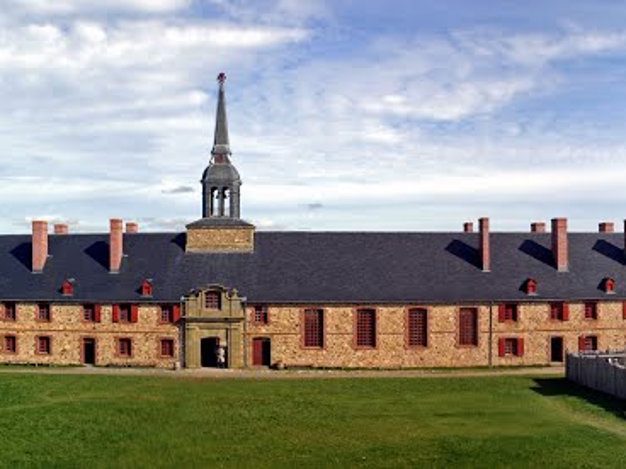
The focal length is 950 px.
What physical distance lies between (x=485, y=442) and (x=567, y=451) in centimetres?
228

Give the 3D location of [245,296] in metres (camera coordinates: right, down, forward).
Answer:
(-3.32, 3.02, 45.97)

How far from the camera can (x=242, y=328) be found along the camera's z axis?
45.4m

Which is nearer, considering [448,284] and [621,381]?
[621,381]

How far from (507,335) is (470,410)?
1522cm

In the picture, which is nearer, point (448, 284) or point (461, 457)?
point (461, 457)

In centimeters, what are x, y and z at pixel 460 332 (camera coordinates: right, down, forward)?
(707, 475, 4669)

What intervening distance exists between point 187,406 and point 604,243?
29.1 m

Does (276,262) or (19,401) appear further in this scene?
(276,262)

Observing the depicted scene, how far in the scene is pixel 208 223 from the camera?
4898cm

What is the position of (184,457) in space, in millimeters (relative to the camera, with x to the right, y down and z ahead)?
(-3350, 5798, 24380)

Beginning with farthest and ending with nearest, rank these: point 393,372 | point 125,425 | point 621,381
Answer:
point 393,372, point 621,381, point 125,425

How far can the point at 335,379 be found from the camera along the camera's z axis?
41.3 meters

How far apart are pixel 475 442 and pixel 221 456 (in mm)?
7100

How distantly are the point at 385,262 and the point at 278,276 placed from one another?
5768 mm

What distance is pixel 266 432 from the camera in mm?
27754

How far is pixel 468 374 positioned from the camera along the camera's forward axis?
142 ft

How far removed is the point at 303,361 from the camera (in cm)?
4559

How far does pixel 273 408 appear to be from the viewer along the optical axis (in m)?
32.2

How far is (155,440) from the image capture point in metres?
26.6

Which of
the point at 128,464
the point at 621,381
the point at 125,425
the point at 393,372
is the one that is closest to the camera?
the point at 128,464

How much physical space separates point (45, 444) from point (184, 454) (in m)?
4.19

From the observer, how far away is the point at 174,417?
100ft
